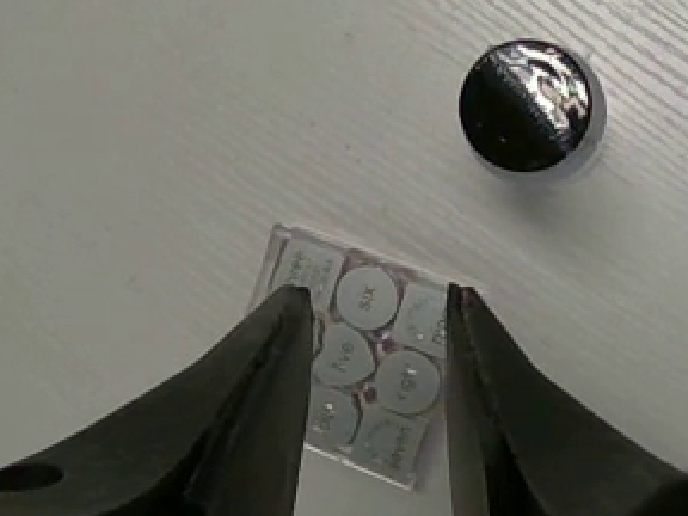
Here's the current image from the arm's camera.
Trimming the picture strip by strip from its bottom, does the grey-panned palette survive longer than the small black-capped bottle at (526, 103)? No
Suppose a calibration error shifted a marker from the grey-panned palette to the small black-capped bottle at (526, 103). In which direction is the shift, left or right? Right
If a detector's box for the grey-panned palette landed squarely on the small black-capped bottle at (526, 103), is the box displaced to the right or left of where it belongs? Right
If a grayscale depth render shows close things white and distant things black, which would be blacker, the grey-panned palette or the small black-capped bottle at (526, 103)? The grey-panned palette
